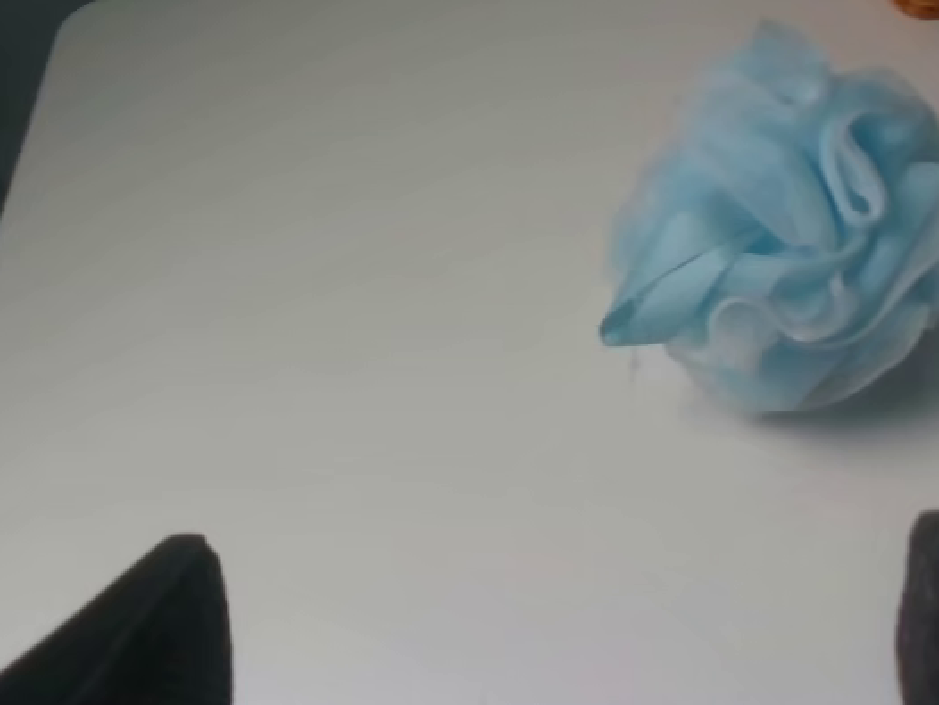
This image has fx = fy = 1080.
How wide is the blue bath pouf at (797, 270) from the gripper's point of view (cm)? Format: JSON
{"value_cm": 11.3}

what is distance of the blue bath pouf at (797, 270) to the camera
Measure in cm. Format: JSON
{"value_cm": 36.4}

